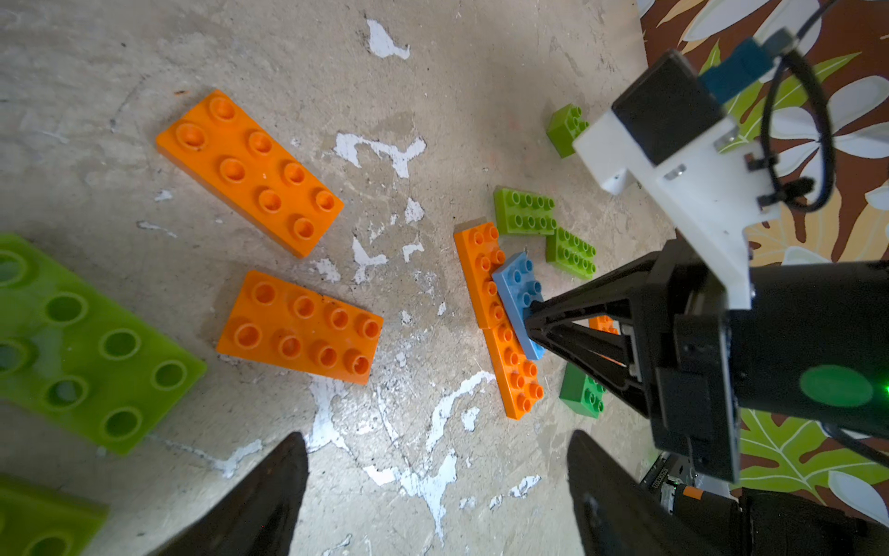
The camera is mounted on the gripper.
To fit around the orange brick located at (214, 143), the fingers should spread 3.1 centimetres.
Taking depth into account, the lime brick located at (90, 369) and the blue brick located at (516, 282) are 19.5 centimetres apart.
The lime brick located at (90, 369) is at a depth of 9.4 centimetres.
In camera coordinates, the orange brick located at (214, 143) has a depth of 12.0 centimetres.
